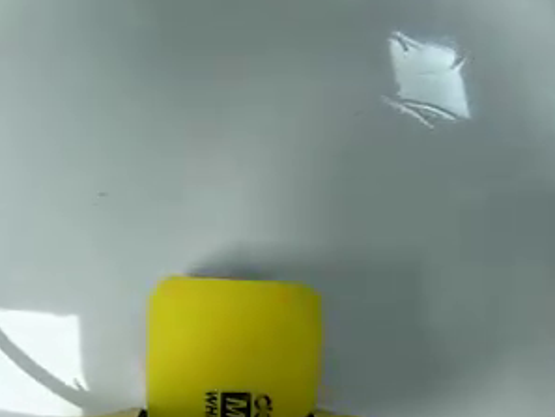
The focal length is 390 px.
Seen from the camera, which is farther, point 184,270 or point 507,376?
point 507,376

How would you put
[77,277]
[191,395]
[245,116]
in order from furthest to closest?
1. [245,116]
2. [77,277]
3. [191,395]

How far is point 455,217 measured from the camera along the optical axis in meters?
0.172

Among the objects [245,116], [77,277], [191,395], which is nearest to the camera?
[191,395]

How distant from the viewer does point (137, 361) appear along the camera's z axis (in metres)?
0.131

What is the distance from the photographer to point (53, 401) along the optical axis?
0.120m

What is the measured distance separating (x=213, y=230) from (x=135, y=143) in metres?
0.048

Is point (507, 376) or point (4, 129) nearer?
point (4, 129)

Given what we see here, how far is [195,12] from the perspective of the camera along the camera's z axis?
0.550 ft

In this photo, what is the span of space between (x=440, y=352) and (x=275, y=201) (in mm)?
99

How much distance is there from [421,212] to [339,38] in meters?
0.091

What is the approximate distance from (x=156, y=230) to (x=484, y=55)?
20.9 centimetres

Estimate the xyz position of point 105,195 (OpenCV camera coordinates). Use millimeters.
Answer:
(-66, -6, 142)

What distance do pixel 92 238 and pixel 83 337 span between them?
3.8 cm

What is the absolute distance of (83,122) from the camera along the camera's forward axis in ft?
0.479

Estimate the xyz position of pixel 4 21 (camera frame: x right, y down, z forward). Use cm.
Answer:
(-13.3, -10.0, 14.8)

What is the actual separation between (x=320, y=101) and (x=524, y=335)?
0.511ft

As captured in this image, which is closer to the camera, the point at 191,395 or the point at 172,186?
the point at 191,395

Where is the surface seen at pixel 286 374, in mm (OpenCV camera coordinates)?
(3, 44, 99)

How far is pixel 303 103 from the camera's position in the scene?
16.7 cm

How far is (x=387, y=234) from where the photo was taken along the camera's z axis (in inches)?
6.39

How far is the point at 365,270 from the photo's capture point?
157 millimetres

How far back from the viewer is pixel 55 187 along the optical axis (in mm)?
138
